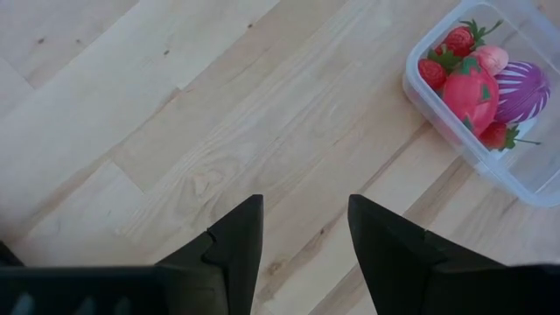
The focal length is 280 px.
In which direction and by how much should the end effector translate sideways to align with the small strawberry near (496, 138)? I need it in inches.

7.4 inches to the right

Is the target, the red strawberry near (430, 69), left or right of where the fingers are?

Right

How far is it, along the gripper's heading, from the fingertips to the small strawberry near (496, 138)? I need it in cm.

15.5 centimeters

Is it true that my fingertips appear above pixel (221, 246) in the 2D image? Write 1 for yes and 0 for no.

1

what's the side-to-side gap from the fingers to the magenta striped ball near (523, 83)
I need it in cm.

19.3 centimeters to the right

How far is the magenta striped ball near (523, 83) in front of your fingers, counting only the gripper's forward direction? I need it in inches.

5.9 inches

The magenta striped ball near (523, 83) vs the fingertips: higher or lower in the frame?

Higher

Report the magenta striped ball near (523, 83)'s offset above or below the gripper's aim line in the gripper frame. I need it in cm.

3.6 centimeters up

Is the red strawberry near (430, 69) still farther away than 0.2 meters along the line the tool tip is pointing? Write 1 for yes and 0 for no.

0

